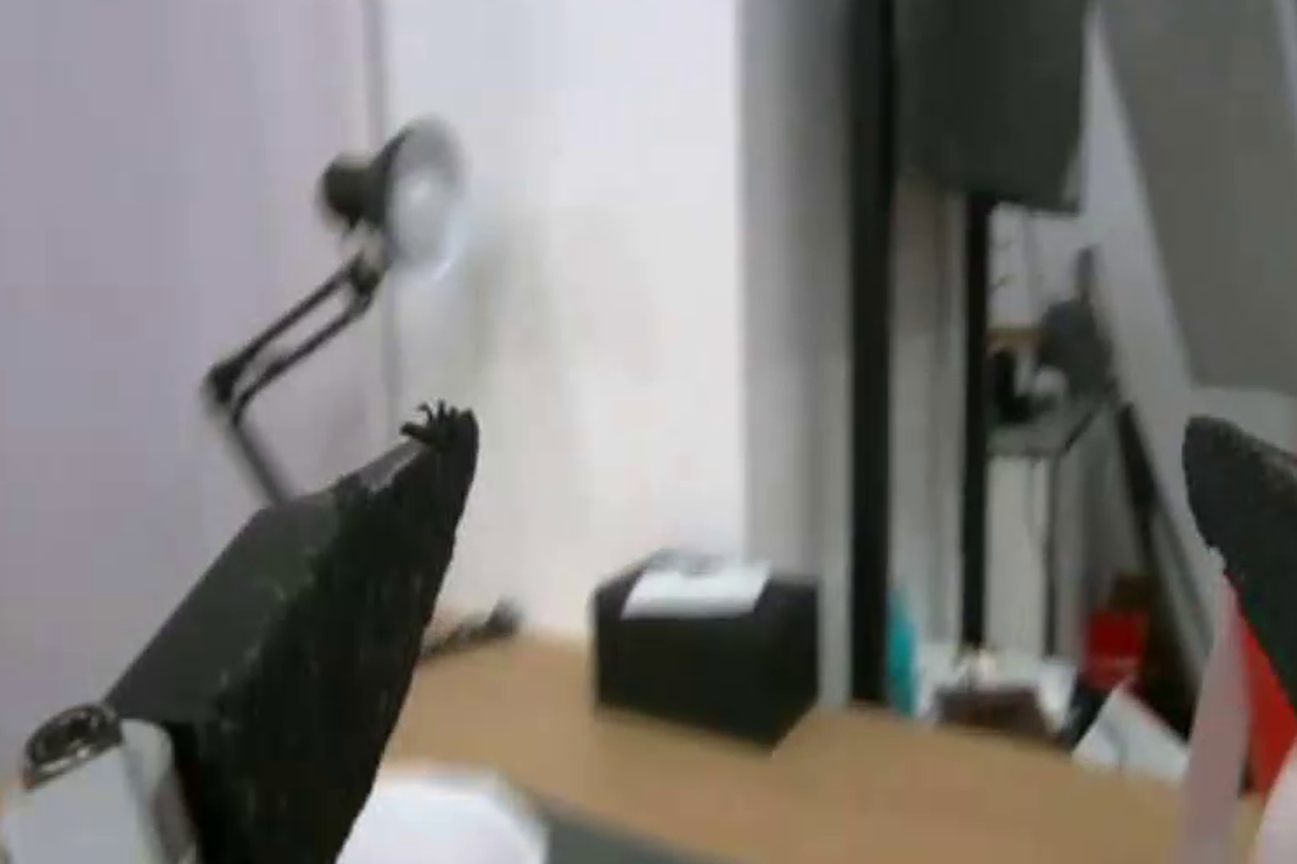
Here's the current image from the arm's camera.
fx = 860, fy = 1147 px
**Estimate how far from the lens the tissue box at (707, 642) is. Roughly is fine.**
78 cm.

